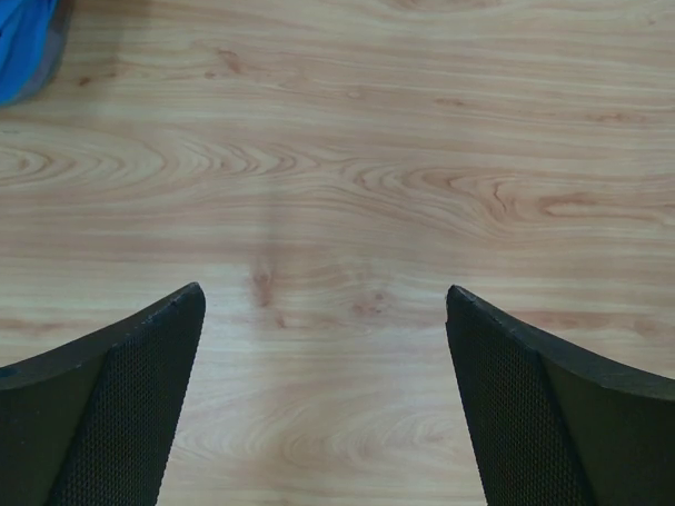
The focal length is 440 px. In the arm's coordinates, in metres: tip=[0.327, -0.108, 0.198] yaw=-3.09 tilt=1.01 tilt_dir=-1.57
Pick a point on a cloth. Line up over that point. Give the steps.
Cloth: pixel (6, 22)
Spot straight below the gripper: (303, 304)
Offset right in the image ≈ -0.164 m
Offset up in the image ≈ 0.144 m
Image right, in the arm's axes = (cos(yaw), sin(yaw)) = (cos(-3.09), sin(-3.09)) = (-0.999, -0.052)
Image up, in the arm's axes = (-sin(yaw), cos(yaw)) = (0.052, -0.999)
Move = offset right · image right + offset up · image up = -0.164 · (-0.999, -0.052) + 0.144 · (0.052, -0.999) = (0.171, -0.135) m
Goal = tip + move = (0.327, -0.108) + (0.171, -0.135) = (0.498, -0.243) m
Length of the move = √(0.171² + (-0.135)²) = 0.218 m
Already lined up (within 0.02 m)? 0.218 ≥ 0.02, so no
